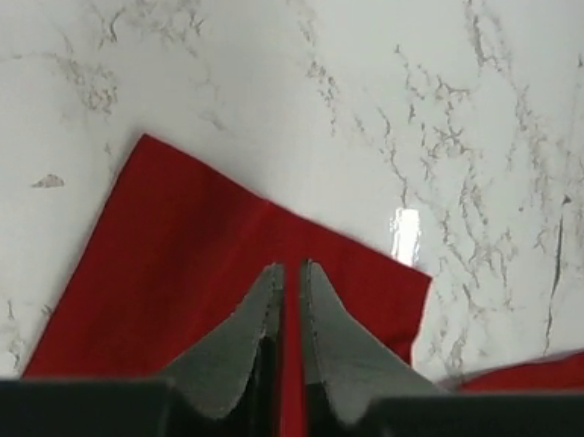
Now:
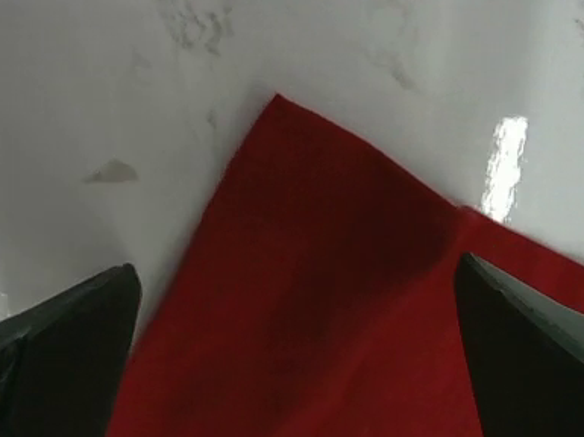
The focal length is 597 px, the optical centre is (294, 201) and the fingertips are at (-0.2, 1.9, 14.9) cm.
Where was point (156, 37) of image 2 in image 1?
[74, 104]
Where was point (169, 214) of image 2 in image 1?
[83, 205]
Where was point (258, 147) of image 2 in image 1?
[136, 165]
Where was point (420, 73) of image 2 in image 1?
[229, 121]
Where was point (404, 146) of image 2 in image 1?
[224, 163]
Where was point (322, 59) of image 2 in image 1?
[170, 114]
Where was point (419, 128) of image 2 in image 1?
[232, 152]
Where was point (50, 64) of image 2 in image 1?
[14, 119]
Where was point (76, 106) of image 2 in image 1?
[28, 143]
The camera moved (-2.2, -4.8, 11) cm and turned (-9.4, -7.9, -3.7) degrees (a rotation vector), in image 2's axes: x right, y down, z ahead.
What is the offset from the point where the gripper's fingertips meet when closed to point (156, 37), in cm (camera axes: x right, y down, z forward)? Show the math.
In image 1: (74, 104)
Lens distortion: small
Without the rotation = (74, 104) rotated by (9.4, 7.9, 3.7) degrees = (166, -6)
Parallax in y = -6 - 37 = -43 px
Pixels from centre = -6 - 201 = -207 px
Depth = (focal length · move down - pixels from centre · move ahead) / parallax = (597 · (-4.8) - (-207) · 11) / (-43) = (-2865.6 - (-2277)) / (-43) = -588.6 / (-43) = 13.7 cm
Right of the camera = (x - centre x) · depth / focal length = (156 - 294) · 13.7 / 597 = -3.2 cm
Down from the camera = (y - centre y) · depth / focal length = (37 - 201) · 13.7 / 597 = -3.8 cm
From the fingertips = (right, down, depth) - fingertips = (-3.2, -3.8, 13.7) - (-0.2, 1.9, 14.9) = (-3.0, -5.7, -1.2) cm
Between the fingers? no
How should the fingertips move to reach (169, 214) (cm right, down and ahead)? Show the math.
In image 1: (83, 205)
Lens distortion: small
Without the rotation = (83, 205) rotated by (9.4, 7.9, 3.7) degrees = (173, 97)
Parallax in y = 97 - 214 = -117 px
Pixels from centre = 97 - 201 = -104 px
Depth = (focal length · move down - pixels from centre · move ahead) / parallax = (597 · (-4.8) - (-104) · 11) / (-117) = (-2865.6 - (-1144)) / (-117) = -1721.6 / (-117) = 14.7 cm
Right of the camera = (x - centre x) · depth / focal length = (169 - 294) · 14.7 / 597 = -3.1 cm
Down from the camera = (y - centre y) · depth / focal length = (214 - 201) · 14.7 / 597 = 0.3 cm
From the fingertips = (right, down, depth) - fingertips = (-3.1, 0.3, 14.7) - (-0.2, 1.9, 14.9) = (-2.9, -1.6, -0.2) cm
Between the fingers? maybe
